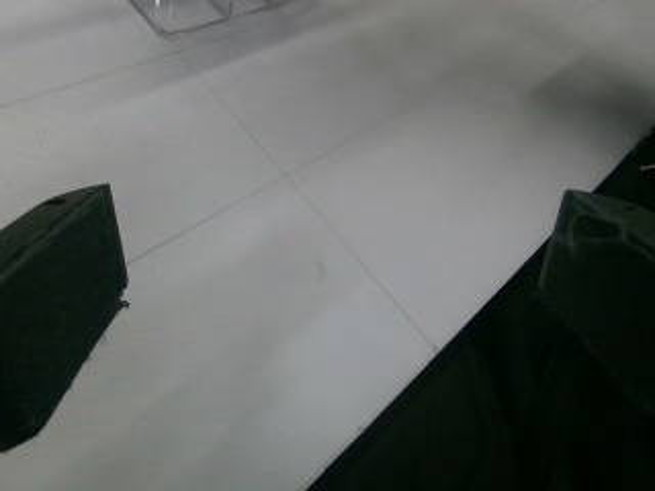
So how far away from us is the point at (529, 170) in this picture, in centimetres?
Its depth is about 27.8 centimetres.
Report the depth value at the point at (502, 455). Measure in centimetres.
Roughly 18.9 centimetres from the viewpoint.
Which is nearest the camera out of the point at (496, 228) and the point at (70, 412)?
Should be the point at (70, 412).
